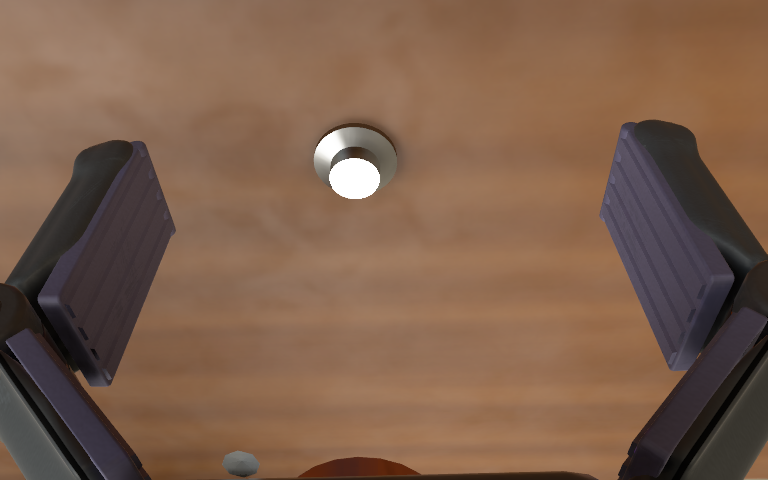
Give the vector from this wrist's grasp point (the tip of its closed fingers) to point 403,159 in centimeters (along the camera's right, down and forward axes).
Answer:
(0.8, -1.9, 12.2)

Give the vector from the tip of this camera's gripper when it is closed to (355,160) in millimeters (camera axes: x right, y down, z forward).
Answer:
(-11, -17, 105)

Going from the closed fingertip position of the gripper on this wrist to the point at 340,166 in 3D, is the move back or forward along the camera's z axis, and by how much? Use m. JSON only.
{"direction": "forward", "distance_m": 0.107}

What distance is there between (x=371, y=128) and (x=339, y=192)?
29mm

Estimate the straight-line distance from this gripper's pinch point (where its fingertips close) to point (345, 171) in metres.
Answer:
0.111

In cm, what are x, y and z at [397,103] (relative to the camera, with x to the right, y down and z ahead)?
(0.5, -5.2, 24.0)

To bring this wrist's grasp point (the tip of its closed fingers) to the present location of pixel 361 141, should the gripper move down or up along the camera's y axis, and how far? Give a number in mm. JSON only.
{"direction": "up", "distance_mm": 25}

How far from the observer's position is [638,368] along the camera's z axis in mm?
357

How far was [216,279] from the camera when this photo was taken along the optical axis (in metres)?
0.306

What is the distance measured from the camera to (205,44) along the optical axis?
224 mm

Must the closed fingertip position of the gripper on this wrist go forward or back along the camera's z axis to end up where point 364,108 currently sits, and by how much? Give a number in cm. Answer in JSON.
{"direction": "forward", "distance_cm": 10.6}

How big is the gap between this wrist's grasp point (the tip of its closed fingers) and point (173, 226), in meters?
0.049

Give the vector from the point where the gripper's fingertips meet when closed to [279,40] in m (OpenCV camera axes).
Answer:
(-0.037, -0.057, 0.087)

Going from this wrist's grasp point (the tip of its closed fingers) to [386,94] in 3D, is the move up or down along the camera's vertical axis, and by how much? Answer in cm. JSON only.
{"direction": "up", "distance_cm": 4.1}

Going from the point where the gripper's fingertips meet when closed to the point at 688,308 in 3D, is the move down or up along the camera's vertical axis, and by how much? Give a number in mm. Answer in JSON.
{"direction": "down", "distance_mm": 25}

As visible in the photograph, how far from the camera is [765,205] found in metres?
0.275

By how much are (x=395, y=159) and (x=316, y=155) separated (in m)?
0.032

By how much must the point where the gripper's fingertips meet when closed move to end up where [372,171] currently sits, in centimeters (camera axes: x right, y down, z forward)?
(-0.4, -1.3, 10.9)

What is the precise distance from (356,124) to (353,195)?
0.093 feet

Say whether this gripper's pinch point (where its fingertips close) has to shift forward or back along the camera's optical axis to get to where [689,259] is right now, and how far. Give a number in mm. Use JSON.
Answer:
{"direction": "back", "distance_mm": 36}
